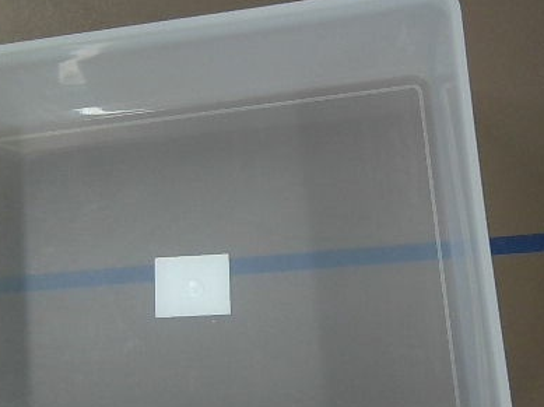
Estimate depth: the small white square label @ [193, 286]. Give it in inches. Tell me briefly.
The small white square label @ [193, 286] appears at a camera distance of 15.1 in.
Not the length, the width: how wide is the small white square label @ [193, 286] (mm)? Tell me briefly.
The real width of the small white square label @ [193, 286] is roughly 46 mm.
